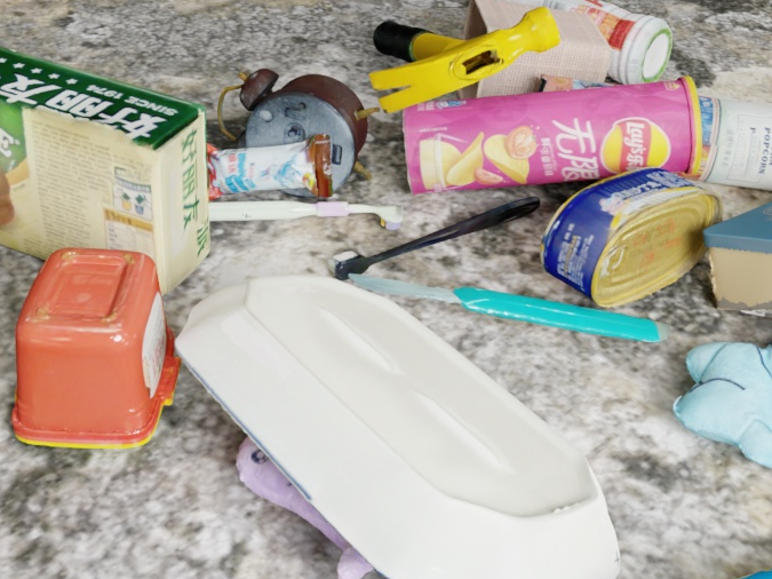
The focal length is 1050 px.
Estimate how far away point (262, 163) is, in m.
0.724
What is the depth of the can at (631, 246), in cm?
70.5
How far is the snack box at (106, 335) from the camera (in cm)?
55.6
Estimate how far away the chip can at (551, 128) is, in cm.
77.0
